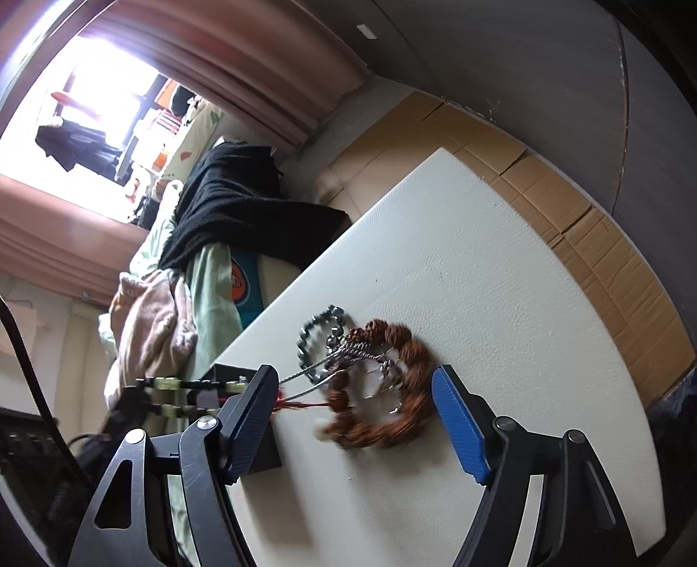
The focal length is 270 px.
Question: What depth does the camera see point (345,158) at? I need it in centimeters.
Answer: 106.1 cm

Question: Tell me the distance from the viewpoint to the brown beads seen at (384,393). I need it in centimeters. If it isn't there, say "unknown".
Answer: 18.1 cm

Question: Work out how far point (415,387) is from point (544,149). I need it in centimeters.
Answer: 71.5 cm

